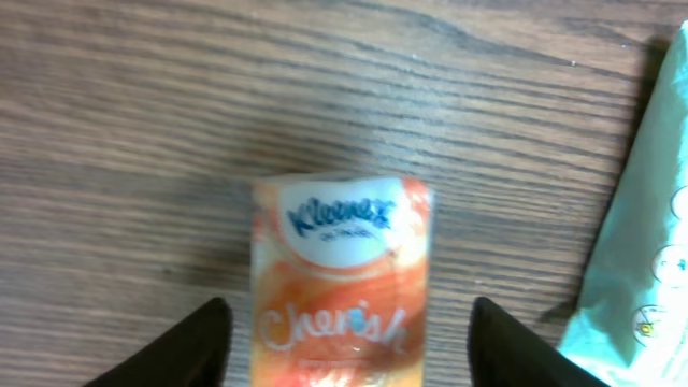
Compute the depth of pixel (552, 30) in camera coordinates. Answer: 4.9 in.
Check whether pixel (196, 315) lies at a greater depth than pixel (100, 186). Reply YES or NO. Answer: NO.
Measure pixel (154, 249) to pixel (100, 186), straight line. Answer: 1.1 in.
